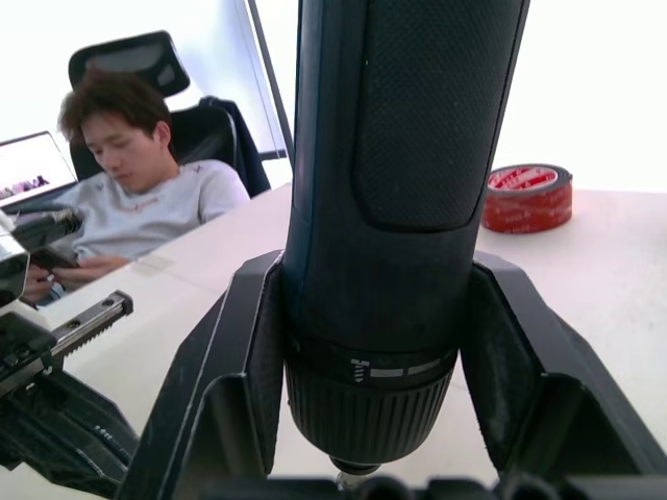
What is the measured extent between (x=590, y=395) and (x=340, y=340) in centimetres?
3.9

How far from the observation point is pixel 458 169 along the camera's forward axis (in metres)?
0.065

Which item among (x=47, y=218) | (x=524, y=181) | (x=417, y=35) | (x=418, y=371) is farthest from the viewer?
(x=524, y=181)

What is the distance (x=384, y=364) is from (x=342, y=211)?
3.0 centimetres

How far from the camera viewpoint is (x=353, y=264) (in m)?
0.069

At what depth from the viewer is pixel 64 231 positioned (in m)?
0.180

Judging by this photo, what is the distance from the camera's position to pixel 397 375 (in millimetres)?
77

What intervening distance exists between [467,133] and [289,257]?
1.51 inches

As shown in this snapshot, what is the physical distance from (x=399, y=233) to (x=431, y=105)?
0.066 ft

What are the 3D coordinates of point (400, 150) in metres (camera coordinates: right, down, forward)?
(0.011, -0.015, 0.062)

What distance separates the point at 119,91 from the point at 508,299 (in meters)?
0.993

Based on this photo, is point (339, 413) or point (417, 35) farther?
point (339, 413)

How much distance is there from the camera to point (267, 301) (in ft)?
0.239

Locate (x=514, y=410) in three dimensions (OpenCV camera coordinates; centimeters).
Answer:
(2.9, 2.5, 6.3)

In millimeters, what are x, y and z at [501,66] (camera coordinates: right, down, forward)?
(26, -27, 61)

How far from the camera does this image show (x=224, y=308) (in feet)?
0.229

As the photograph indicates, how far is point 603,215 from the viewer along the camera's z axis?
44.8 centimetres

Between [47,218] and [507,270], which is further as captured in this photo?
[47,218]

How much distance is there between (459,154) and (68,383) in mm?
169

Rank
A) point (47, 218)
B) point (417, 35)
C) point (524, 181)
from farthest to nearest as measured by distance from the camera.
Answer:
1. point (524, 181)
2. point (47, 218)
3. point (417, 35)

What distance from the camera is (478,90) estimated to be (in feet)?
0.200

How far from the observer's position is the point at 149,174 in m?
0.951
